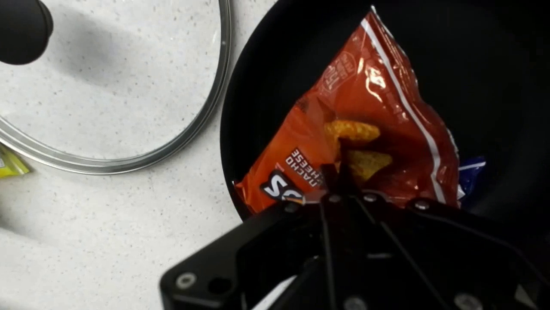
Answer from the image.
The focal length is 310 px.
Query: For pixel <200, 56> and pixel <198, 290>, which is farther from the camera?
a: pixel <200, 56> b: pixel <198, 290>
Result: a
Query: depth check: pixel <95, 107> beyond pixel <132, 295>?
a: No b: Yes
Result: a
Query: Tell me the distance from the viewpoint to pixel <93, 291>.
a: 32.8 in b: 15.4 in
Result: b
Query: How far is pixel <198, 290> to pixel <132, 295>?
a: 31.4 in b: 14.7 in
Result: b
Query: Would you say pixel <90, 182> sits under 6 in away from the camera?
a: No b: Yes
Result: a
